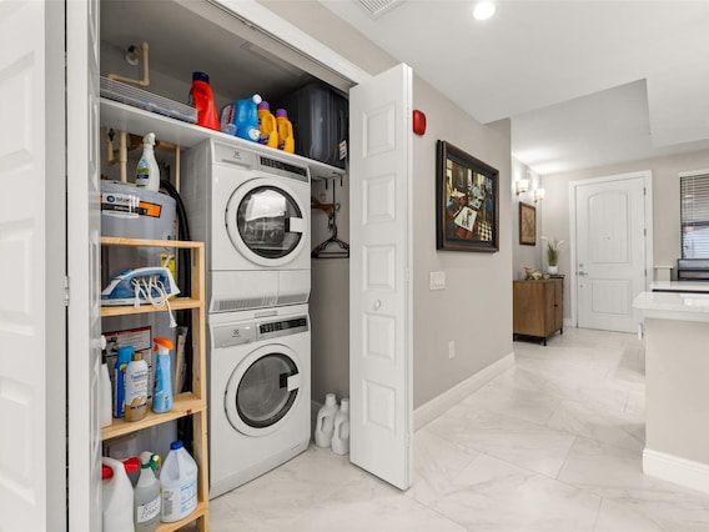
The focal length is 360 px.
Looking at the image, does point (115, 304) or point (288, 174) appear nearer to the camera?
point (115, 304)

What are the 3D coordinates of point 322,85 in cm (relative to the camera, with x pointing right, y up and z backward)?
(-18, 107, -213)

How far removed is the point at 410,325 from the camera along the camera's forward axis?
5.46ft

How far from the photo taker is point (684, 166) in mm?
4632

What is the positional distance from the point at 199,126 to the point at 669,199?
595cm

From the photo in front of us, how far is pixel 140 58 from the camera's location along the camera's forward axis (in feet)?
6.25

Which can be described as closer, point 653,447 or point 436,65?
point 653,447

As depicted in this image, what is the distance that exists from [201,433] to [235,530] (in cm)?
41

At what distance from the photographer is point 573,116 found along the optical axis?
3.57 metres

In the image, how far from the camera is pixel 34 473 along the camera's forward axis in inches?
31.7

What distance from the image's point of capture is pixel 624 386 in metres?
2.91

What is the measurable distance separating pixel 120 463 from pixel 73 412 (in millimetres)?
528

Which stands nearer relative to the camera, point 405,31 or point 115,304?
point 115,304

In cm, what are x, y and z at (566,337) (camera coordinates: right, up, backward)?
(293, -99, -479)

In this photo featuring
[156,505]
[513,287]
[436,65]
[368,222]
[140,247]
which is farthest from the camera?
[513,287]

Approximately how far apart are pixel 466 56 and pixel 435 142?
0.56 metres

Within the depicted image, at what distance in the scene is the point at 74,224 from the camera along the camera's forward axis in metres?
0.83

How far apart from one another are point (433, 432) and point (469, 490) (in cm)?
61

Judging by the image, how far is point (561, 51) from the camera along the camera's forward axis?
2.08m

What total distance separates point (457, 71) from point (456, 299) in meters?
1.61

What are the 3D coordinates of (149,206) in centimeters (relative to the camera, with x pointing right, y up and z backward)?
(-82, 24, -146)

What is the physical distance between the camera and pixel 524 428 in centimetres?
224

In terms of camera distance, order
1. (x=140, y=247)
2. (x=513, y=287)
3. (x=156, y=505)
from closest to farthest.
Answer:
(x=156, y=505) < (x=140, y=247) < (x=513, y=287)
